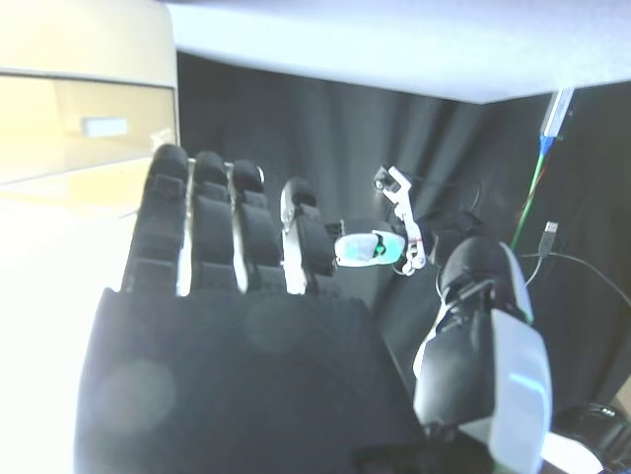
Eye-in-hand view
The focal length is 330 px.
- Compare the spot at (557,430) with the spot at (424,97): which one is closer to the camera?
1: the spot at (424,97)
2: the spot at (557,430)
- 2
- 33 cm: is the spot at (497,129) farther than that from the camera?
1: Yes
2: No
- 1
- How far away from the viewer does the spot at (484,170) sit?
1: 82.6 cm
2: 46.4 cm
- 1
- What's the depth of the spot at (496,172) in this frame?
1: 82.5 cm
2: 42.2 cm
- 1
